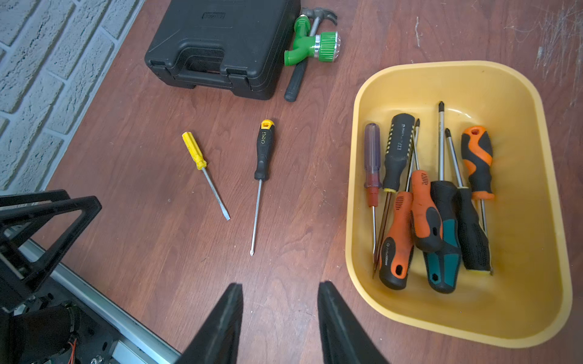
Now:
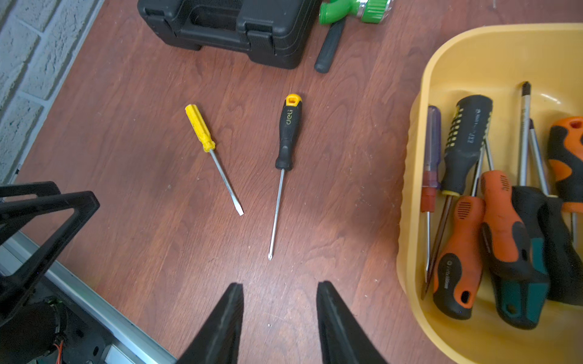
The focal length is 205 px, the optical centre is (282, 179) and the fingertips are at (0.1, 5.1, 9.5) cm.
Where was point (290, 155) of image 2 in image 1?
[266, 168]
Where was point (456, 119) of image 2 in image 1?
[389, 132]
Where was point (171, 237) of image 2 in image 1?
[170, 242]
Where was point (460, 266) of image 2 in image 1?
[394, 246]
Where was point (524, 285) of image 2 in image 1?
[441, 257]
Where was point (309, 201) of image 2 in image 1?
[282, 205]
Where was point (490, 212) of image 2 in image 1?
[414, 202]
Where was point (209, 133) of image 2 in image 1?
[201, 154]
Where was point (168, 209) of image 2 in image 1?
[167, 219]
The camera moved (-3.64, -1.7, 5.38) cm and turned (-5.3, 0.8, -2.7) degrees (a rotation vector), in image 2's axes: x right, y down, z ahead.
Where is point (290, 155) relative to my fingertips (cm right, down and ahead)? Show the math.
In image 1: (266, 168)
Lens distortion: small
With the camera's turn undone = (266, 168) rotated by (5.3, -0.8, 2.7) degrees = (264, 148)
Parallax in x = 264 - 290 = -26 px
Pixels from centre = 264 - 282 = -18 px
Depth = (focal length * move right - pixels from centre * move ahead) / parallax = (205 * (-3.64) - (-18) * 5.38) / (-26) = (-746.2 - (-96.84)) / (-26) = -649.36 / (-26) = 25.0 cm
Right of the camera: about 1.1 cm
Down from the camera: about -2.7 cm
Offset = (right, down, depth) - fingertips = (1.1, -2.7, 25.0) - (0.1, 5.1, 9.5) = (1.0, -7.8, 15.5) cm
Between the fingers? no
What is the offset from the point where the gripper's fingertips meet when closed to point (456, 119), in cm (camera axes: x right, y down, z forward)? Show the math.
In image 1: (389, 132)
Lens distortion: small
With the camera's turn undone = (389, 132) rotated by (5.3, -0.8, 2.7) degrees = (391, 117)
Parallax in x = 391 - 456 = -65 px
Pixels from centre = 391 - 282 = 109 px
Depth = (focal length * move right - pixels from centre * move ahead) / parallax = (205 * (-3.64) - 109 * 5.38) / (-65) = (-746.2 - 586.42) / (-65) = -1332.62 / (-65) = 20.5 cm
Right of the camera: about 17.5 cm
Down from the camera: about -5.6 cm
Offset = (right, down, depth) - fingertips = (17.5, -5.6, 20.5) - (0.1, 5.1, 9.5) = (17.4, -10.7, 11.0) cm
Between the fingers? no
